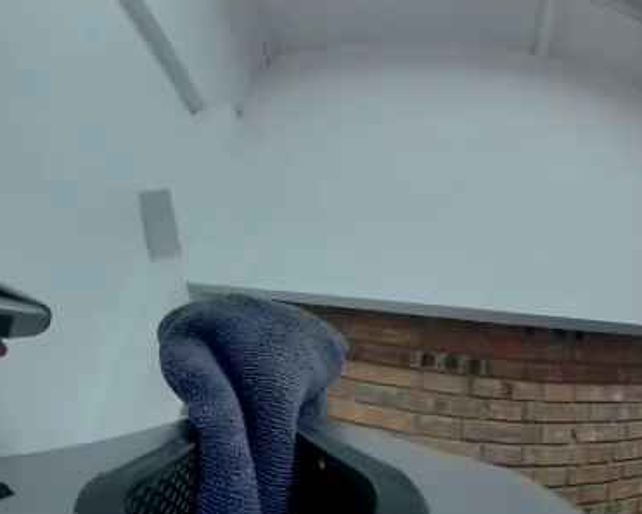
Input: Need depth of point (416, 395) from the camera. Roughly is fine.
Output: It's about 66 cm away.
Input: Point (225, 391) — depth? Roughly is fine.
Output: Approximately 8 cm.
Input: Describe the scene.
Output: A dark blue cloth is bunched up at the bottom of the view, between the dark jaws of a gripper. Behind it are pale walls and a section of brick wall. Part of a dark and silvery object shows at the left edge.
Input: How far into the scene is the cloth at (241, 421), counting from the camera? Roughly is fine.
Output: Looks like 8 cm.
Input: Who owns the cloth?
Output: Can't tell from the photo.
